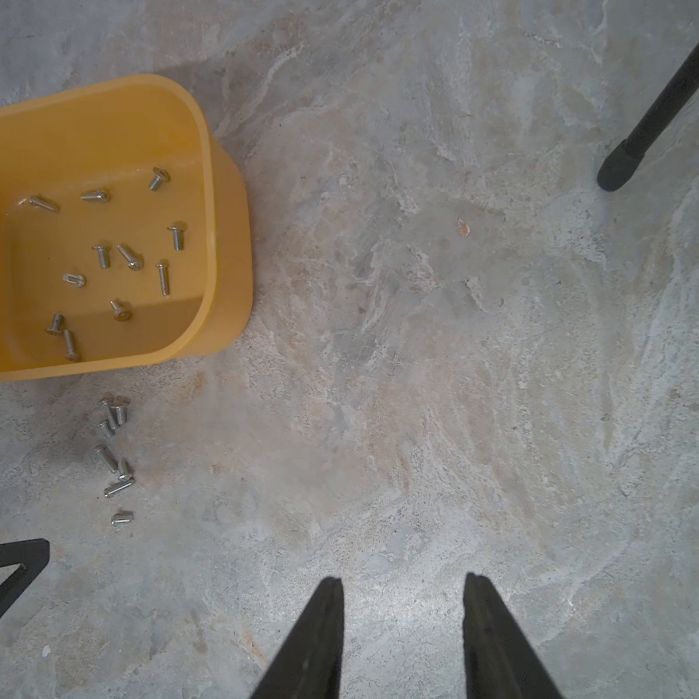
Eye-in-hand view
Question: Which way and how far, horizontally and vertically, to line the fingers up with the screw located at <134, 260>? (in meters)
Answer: 0.212 m to the left, 0.023 m up

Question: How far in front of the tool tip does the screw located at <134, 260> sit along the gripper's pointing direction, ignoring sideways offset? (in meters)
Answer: 0.245 m

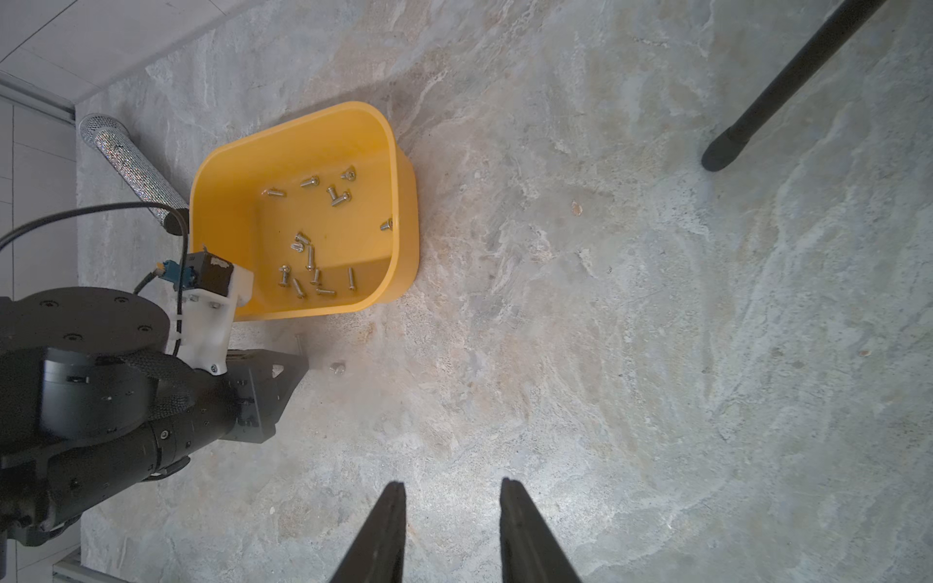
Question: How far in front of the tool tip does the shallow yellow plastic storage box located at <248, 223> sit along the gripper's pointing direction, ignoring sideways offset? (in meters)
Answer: 0.337 m

